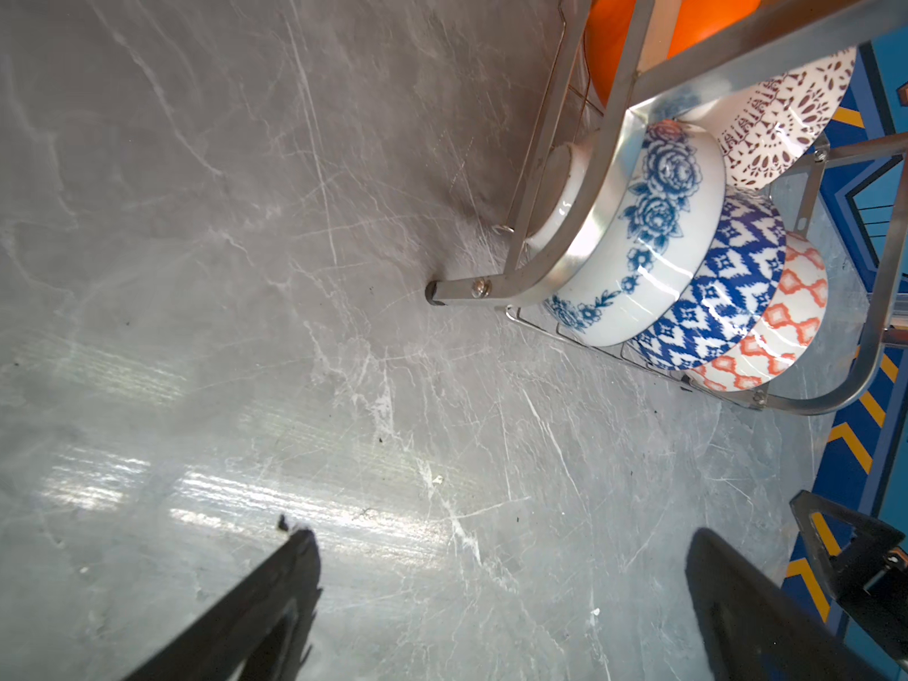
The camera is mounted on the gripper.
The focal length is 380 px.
> Is the orange bowl located at (612, 26) less than 11 cm from where the fingers end? (Y/N)
N.
> If the gripper moves 7 cm in the direction it points, is it still short of the blue floral bowl located at (714, 315), or not? (Y/N)
Y.
> What vertical correction in the tool frame aligns the tool tip with the blue floral bowl located at (714, 315)? Tell me briefly.
Move 0.5 cm up.
> What lateral offset do the fingertips have to make up to be aligned with the blue floral bowl located at (714, 315)? Tell me briefly.
11.3 cm to the right or so.
